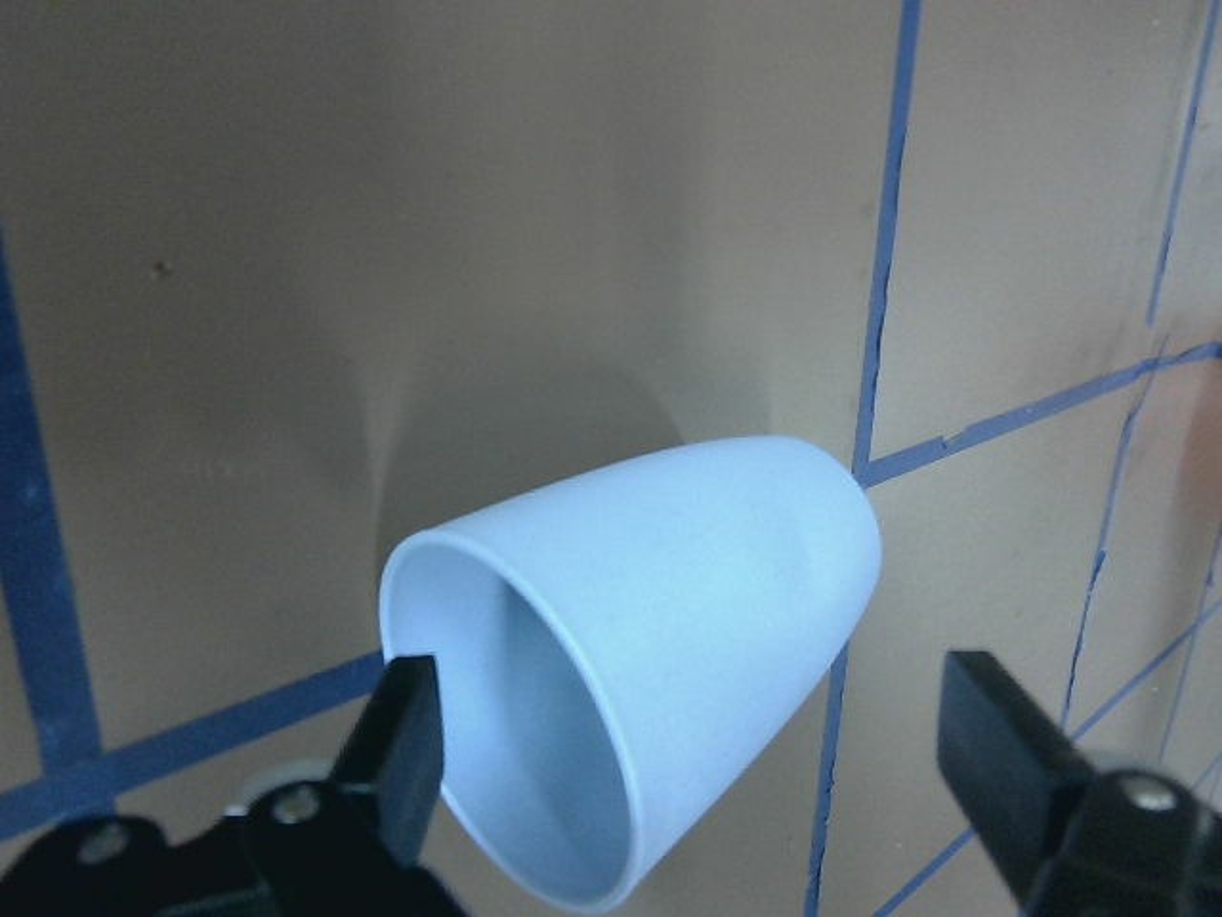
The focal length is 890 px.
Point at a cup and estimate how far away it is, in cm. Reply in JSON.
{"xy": [631, 621], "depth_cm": 15.4}
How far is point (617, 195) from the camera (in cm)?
21.3
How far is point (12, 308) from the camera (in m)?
0.14
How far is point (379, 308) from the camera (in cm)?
18.0
